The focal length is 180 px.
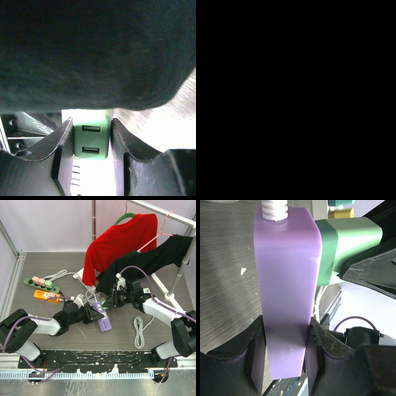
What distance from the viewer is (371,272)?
12.4 centimetres

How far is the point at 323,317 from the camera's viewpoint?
52.9 cm

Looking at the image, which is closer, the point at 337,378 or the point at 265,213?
the point at 337,378

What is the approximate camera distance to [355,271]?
4.65 inches

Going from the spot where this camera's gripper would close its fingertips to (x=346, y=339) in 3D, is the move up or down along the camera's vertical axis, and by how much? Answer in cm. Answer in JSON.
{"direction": "down", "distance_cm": 8.3}

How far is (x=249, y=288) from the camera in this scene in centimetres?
20.7

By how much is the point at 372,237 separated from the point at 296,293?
0.060m

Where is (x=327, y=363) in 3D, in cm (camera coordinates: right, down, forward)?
(1.0, 2.2, 6.1)

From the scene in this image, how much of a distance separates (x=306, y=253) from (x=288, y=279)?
16 millimetres

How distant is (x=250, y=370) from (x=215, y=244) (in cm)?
12.6

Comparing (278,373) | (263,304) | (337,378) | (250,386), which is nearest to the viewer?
(337,378)

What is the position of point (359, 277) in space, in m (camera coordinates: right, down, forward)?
(0.042, -0.014, 0.124)

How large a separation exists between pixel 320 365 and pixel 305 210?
0.263 ft

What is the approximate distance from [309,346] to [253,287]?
13.2cm

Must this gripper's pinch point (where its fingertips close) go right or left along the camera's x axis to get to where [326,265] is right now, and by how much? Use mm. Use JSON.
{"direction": "right", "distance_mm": 29}

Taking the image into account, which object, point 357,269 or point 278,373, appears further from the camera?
point 278,373

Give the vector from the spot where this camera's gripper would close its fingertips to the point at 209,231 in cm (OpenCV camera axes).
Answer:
(-6.6, -7.7, 0.1)

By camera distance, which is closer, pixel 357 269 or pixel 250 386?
pixel 250 386

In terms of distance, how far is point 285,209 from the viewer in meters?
0.086

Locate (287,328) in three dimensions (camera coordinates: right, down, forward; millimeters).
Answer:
(-7, 20, 116)

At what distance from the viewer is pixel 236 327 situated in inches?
7.67

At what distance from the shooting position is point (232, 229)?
0.568 ft

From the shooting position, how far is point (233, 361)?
0.054 metres

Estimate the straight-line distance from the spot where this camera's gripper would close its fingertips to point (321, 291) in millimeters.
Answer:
214

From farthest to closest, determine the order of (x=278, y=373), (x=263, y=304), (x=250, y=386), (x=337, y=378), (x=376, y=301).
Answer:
(x=376, y=301) > (x=278, y=373) > (x=263, y=304) > (x=250, y=386) > (x=337, y=378)

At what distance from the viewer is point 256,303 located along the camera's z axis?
0.224 meters

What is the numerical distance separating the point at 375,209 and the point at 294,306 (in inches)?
4.14
